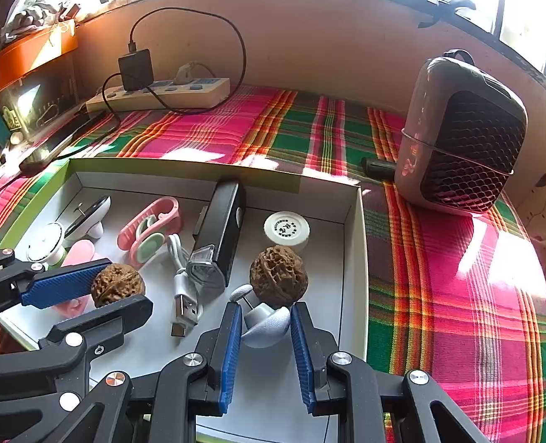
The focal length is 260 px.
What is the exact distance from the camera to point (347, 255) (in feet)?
0.500

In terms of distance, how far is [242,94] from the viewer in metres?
0.360

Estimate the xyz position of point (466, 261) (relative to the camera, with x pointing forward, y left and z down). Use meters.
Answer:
(0.166, -0.160, 0.028)

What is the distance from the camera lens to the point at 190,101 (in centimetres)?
31.0

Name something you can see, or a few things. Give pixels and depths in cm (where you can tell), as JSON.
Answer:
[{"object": "black flashlight", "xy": [219, 233], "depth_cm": 13.1}, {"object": "white USB cable", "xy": [181, 282]}]

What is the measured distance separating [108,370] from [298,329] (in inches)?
4.10

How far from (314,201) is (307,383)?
11.8 centimetres

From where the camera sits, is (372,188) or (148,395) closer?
(148,395)

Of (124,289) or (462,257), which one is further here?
(462,257)

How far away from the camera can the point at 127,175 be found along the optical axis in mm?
177

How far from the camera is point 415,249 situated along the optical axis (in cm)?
17.0

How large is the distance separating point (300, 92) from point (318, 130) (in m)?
0.142

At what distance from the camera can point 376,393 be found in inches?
2.24

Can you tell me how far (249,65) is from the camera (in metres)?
0.373

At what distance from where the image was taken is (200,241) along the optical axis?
13.0 centimetres

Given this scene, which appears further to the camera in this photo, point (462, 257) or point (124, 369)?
point (462, 257)

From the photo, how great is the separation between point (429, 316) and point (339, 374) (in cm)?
10.1

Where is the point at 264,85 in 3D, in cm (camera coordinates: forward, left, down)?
(39.5, 1.2, -23.3)
